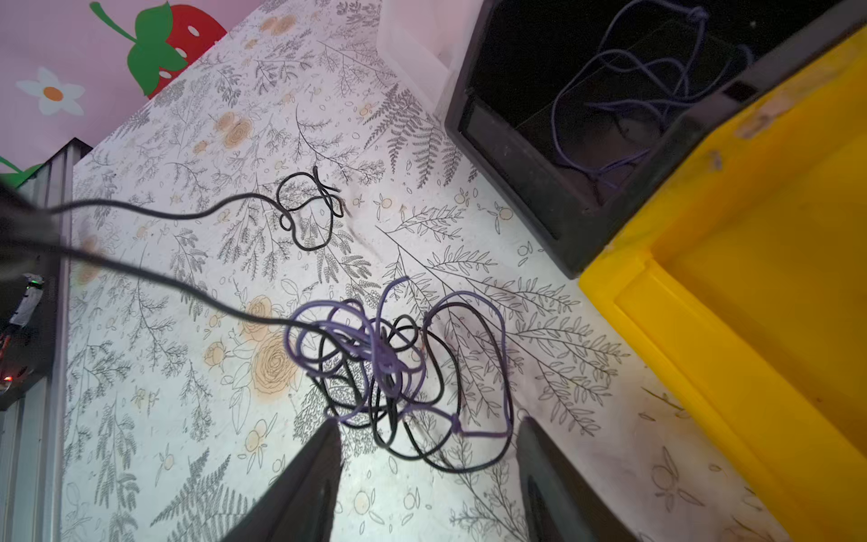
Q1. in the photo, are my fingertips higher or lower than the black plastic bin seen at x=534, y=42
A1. In the photo, the fingertips appear lower than the black plastic bin seen at x=534, y=42.

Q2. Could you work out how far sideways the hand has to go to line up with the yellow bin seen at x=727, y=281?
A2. From here, 13.5 cm to the right.

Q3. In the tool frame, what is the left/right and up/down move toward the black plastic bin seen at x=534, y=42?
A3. Roughly 5.8 cm to the right and 11.6 cm up.

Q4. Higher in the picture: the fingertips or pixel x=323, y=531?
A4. The fingertips are higher in the picture.

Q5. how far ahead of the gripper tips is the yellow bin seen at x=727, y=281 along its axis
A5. The yellow bin seen at x=727, y=281: 5.9 cm.

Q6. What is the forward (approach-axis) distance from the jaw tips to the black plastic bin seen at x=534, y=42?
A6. 14.2 cm forward.

